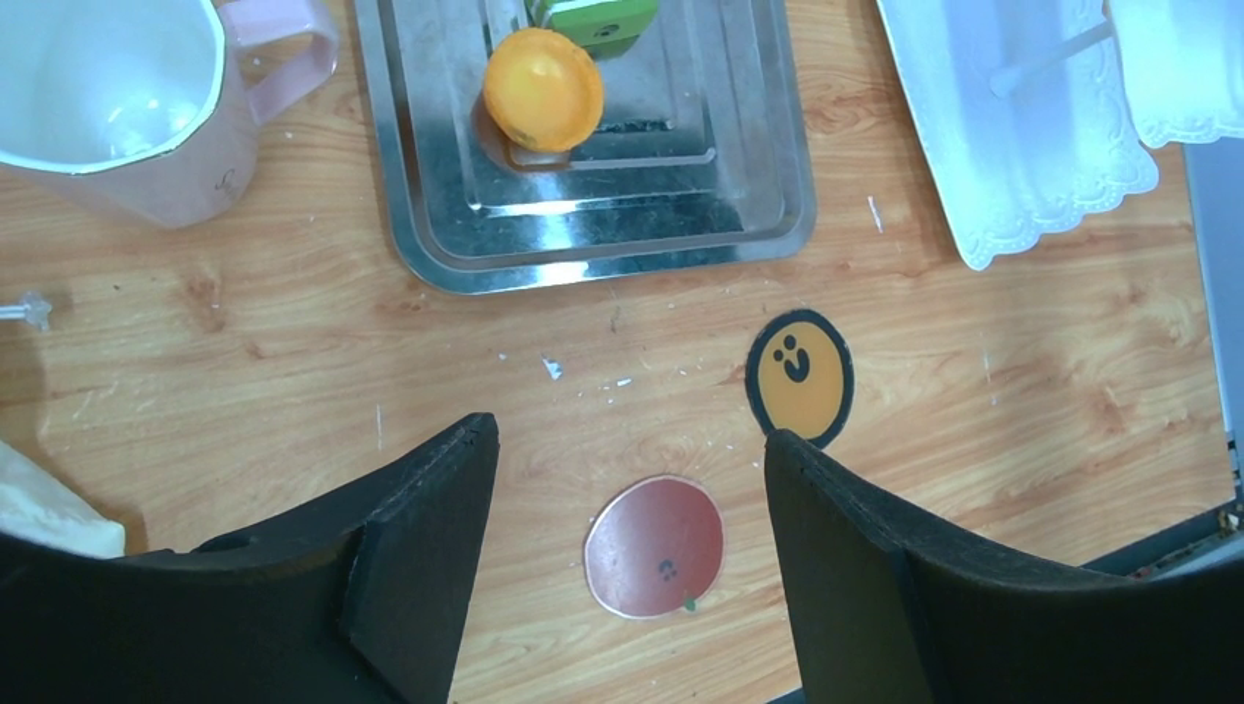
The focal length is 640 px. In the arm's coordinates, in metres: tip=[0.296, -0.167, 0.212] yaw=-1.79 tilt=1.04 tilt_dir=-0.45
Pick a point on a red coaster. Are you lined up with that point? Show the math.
Red coaster: at (656, 546)
Going straight down, the gripper lands at: (495, 432)
Offset right in the image: about 0.096 m
Offset up in the image: about -0.063 m
Image right, in the arm's axes = (cos(yaw), sin(yaw)) = (cos(-1.79), sin(-1.79)) = (-0.217, -0.976)
Image up, in the arm's axes = (-sin(yaw), cos(yaw)) = (0.976, -0.217)
Move = offset right * image right + offset up * image up = 0.096 * (-0.217, -0.976) + (-0.063) * (0.976, -0.217) = (-0.082, -0.080) m
Goal = tip + move = (0.296, -0.167) + (-0.082, -0.080) = (0.214, -0.247) m
Distance to move = sqrt((-0.082)^2 + (-0.080)^2) = 0.115 m
Lined up (within 0.02 m)? 0.115 >= 0.02, so no
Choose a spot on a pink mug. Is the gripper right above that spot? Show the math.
Pink mug: at (118, 90)
Going straight down, the gripper lands at: (495, 432)
Offset right in the image: about -0.171 m
Offset up in the image: about 0.140 m
Image right, in the arm's axes = (cos(yaw), sin(yaw)) = (cos(-1.79), sin(-1.79)) = (-0.217, -0.976)
Image up, in the arm's axes = (-sin(yaw), cos(yaw)) = (0.976, -0.217)
Move = offset right * image right + offset up * image up = -0.171 * (-0.217, -0.976) + 0.140 * (0.976, -0.217) = (0.174, 0.137) m
Goal = tip + move = (0.296, -0.167) + (0.174, 0.137) = (0.470, -0.030) m
Distance to move = sqrt(0.174^2 + 0.137^2) = 0.221 m
Lined up (within 0.02 m)? 0.221 >= 0.02, so no
